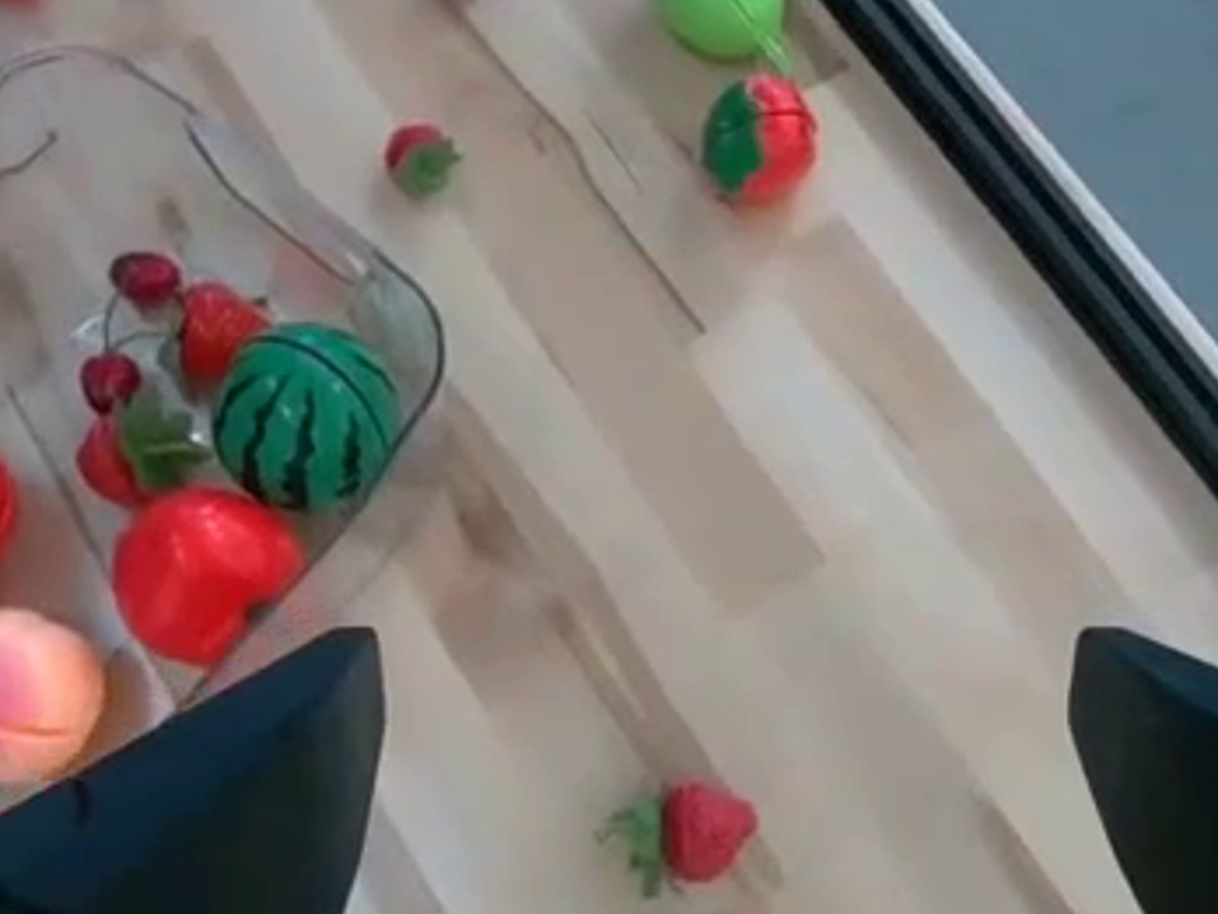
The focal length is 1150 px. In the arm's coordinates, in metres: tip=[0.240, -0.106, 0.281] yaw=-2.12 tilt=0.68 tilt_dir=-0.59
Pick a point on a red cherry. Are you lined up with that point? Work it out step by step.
Red cherry: at (110, 369)
Where the gripper would land, going straight down: (657, 804)
Gap right in the picture ≈ -0.197 m
Gap up in the picture ≈ 0.147 m
Picture right, in the arm's axes = (cos(yaw), sin(yaw)) = (cos(-2.12), sin(-2.12)) = (-0.522, -0.853)
Picture up, in the arm's axes = (-sin(yaw), cos(yaw)) = (0.853, -0.522)
Move = gap right × picture right + gap up × picture up = -0.197 × (-0.522, -0.853) + 0.147 × (0.853, -0.522) = (0.228, 0.091) m
Target = tip + move = (0.240, -0.106) + (0.228, 0.091) = (0.468, -0.015) m
Distance to move = √(0.228² + 0.091²) = 0.245 m
Lined up (within 0.02 m)? 0.245 ≥ 0.02, so no
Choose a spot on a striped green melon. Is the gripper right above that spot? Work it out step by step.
Striped green melon: at (302, 411)
Where the gripper would land, going straight down: (657, 804)
Gap right in the picture ≈ -0.113 m
Gap up in the picture ≈ 0.116 m
Picture right, in the arm's axes = (cos(yaw), sin(yaw)) = (cos(-2.12), sin(-2.12)) = (-0.522, -0.853)
Picture up, in the arm's axes = (-sin(yaw), cos(yaw)) = (0.853, -0.522)
Move = gap right × picture right + gap up × picture up = -0.113 × (-0.522, -0.853) + 0.116 × (0.853, -0.522) = (0.158, 0.036) m
Target = tip + move = (0.240, -0.106) + (0.158, 0.036) = (0.398, -0.070) m
Distance to move = √(0.158² + 0.036²) = 0.162 m
Lined up (within 0.02 m)? 0.162 ≥ 0.02, so no
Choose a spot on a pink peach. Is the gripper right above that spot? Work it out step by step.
Pink peach: at (8, 684)
Where the gripper would land, going straight down: (657, 804)
Gap right in the picture ≈ -0.198 m
Gap up in the picture ≈ 0.031 m
Picture right, in the arm's axes = (cos(yaw), sin(yaw)) = (cos(-2.12), sin(-2.12)) = (-0.522, -0.853)
Picture up, in the arm's axes = (-sin(yaw), cos(yaw)) = (0.853, -0.522)
Move = gap right × picture right + gap up × picture up = -0.198 × (-0.522, -0.853) + 0.031 × (0.853, -0.522) = (0.130, 0.153) m
Target = tip + move = (0.240, -0.106) + (0.130, 0.153) = (0.370, 0.047) m
Distance to move = √(0.130² + 0.153²) = 0.201 m
Lined up (within 0.02 m)? 0.201 ≥ 0.02, so no
